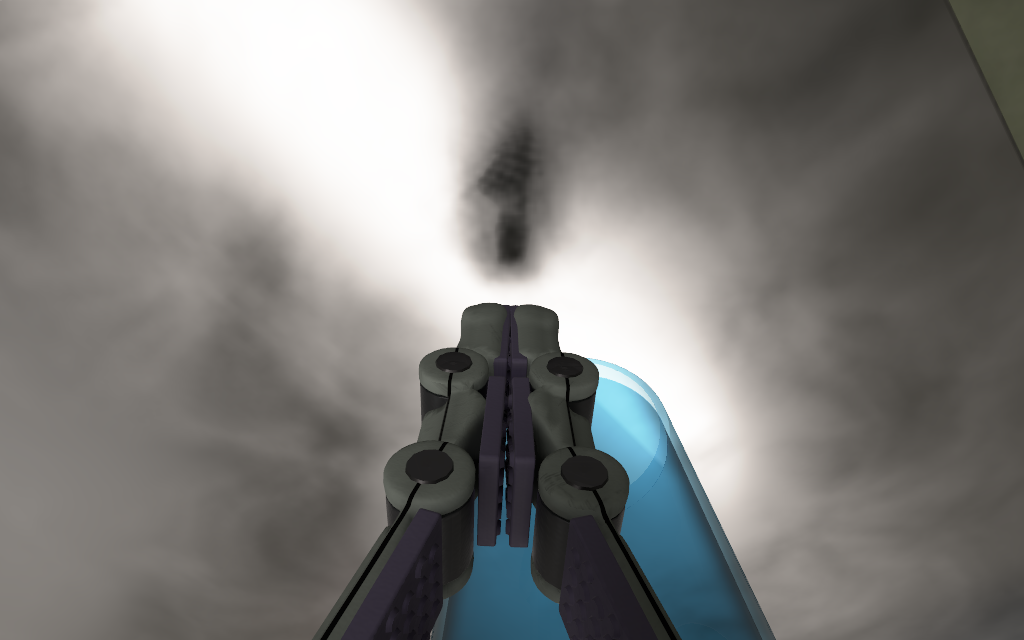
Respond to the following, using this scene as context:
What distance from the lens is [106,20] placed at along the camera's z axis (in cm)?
14.6

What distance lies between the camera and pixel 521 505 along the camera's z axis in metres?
0.101

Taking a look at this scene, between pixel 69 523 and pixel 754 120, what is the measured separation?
294 mm

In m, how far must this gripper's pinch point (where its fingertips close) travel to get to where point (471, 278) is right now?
0.050

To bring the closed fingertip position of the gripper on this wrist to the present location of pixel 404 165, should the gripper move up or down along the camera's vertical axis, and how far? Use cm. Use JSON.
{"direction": "up", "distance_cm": 5.8}

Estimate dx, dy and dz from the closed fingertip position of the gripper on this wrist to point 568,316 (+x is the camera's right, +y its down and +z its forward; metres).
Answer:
(0.020, -0.014, 0.047)

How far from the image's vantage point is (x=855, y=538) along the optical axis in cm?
23.4

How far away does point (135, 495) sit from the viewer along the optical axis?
22.3 cm

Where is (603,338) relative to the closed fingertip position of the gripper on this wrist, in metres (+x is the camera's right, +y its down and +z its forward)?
(0.032, -0.007, 0.050)

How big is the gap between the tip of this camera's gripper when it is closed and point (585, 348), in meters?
0.059

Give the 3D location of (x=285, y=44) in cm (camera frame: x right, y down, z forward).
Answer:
(-6.0, -7.2, 14.8)

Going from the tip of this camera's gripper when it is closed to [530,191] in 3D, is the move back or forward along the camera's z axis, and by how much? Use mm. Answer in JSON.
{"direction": "forward", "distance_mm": 27}

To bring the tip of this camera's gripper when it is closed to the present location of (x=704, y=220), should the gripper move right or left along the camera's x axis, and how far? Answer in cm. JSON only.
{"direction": "right", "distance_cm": 5.9}

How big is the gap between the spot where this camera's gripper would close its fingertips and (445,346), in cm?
5.6

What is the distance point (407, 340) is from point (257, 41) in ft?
0.314

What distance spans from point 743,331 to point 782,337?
0.045 feet

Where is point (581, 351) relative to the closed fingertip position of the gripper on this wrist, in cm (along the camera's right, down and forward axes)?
(2.5, -0.3, 5.3)

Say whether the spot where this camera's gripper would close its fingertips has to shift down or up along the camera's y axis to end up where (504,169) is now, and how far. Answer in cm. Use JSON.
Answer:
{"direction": "up", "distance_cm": 5.7}

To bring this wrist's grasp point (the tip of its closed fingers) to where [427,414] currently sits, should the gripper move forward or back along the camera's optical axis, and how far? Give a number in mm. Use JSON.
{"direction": "back", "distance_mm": 22}

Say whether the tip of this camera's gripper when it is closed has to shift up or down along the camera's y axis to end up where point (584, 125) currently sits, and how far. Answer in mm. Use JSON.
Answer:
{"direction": "up", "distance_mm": 68}
